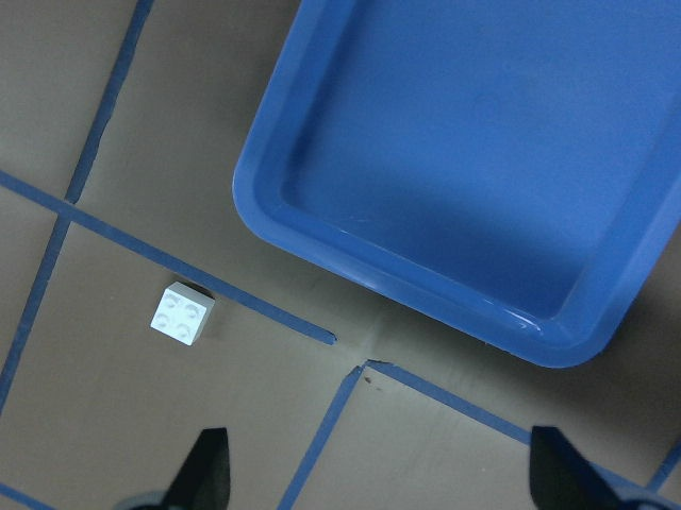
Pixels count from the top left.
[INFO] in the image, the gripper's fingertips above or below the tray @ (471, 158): below
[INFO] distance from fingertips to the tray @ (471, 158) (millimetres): 225
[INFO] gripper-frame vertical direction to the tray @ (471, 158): up
